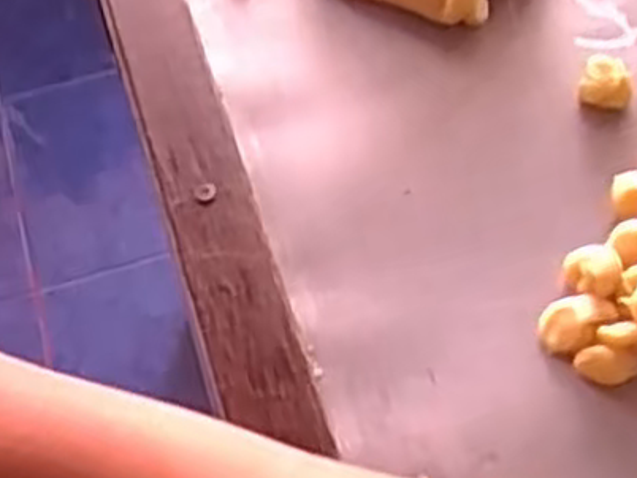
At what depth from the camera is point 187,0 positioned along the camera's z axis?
533 millimetres

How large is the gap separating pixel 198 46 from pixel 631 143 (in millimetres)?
202

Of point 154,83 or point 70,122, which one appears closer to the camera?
point 154,83

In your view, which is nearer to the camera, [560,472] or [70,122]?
[560,472]

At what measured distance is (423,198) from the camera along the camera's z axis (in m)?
0.479

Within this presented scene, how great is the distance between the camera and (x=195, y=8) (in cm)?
53.2

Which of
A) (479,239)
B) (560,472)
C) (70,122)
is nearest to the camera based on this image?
(560,472)

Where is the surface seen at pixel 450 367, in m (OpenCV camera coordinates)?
(0.052, 0.050, 0.434)

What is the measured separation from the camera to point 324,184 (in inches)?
18.92

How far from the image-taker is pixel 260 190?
19.15 inches

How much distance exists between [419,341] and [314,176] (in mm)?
91

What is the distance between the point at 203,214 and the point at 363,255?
0.228 ft

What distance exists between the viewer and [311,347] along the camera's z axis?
44.0 centimetres

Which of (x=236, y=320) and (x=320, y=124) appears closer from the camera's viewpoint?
(x=236, y=320)

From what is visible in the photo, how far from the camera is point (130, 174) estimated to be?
1.519m

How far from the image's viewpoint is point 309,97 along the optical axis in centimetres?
50.6

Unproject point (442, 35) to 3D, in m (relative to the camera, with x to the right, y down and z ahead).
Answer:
(0.059, -0.097, 0.522)

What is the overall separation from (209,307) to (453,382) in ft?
0.329

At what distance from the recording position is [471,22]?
519 millimetres

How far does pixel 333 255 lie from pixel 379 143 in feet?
0.204

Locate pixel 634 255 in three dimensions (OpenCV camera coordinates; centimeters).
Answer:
(12.7, 0.7, 44.2)

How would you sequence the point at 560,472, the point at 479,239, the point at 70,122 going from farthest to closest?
the point at 70,122 > the point at 479,239 > the point at 560,472

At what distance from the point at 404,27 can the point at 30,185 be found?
1.075 meters
